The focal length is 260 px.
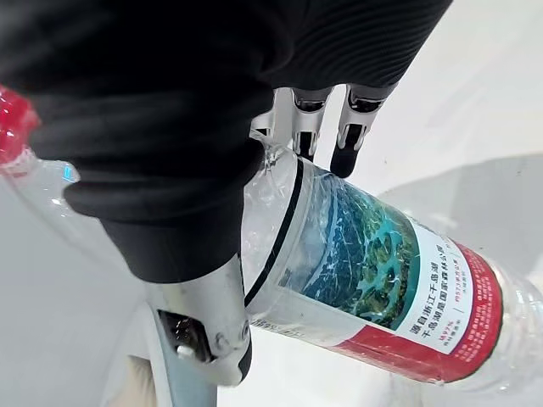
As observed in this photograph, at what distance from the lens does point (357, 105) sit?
0.400ft

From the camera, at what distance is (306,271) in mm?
84

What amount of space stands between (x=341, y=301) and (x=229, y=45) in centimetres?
8.0

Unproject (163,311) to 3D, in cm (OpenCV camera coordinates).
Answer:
(-2.6, 2.5, 6.6)

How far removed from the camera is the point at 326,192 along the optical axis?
9.0cm

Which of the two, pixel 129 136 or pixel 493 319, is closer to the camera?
pixel 129 136

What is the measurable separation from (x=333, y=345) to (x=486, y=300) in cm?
6.5

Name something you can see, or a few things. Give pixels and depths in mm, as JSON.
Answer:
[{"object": "red-and-green label", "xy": [381, 271], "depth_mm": 89}]

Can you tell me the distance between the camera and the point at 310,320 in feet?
0.294

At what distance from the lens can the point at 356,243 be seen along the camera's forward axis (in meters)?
0.088

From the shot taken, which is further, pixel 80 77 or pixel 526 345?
pixel 526 345

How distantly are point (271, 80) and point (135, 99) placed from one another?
0.139 ft

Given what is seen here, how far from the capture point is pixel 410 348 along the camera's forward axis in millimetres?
98

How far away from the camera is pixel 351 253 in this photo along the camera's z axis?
8.7 cm

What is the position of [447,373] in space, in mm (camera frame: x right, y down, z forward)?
(76, 67, 105)

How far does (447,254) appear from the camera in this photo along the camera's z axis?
0.102m

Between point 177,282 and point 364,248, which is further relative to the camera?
point 364,248

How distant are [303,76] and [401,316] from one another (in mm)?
88
